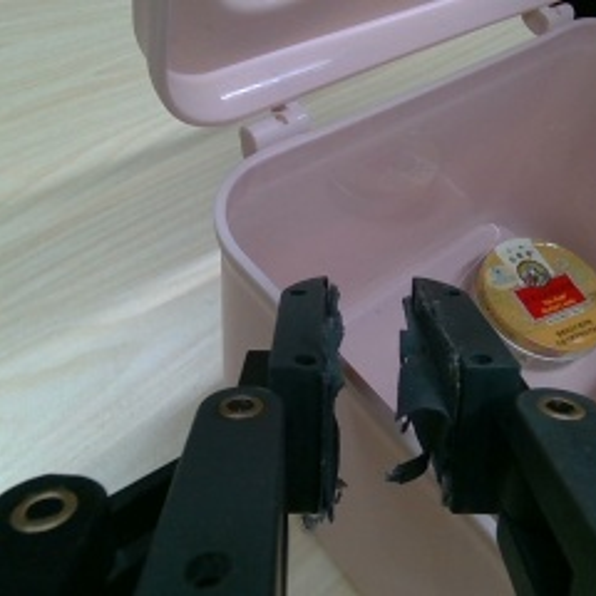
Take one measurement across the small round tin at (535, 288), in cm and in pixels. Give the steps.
True size ~ 6.9 cm
Endpoints: (499, 244), (588, 351)
Size in the image = sqrt((588 - 499)**2 + (351 - 244)**2) = 139 px
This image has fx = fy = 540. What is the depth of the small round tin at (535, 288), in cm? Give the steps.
Distance = focal length * true size / size in the image = 540 * 6.9 / 139 = 26.8 cm
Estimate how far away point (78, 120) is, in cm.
32.4
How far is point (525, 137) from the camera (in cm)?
26.0
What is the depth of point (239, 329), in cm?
15.3
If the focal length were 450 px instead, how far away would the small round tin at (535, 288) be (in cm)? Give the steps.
Distance = focal length * true size / size in the image = 450 * 6.9 / 139 = 22.3 cm
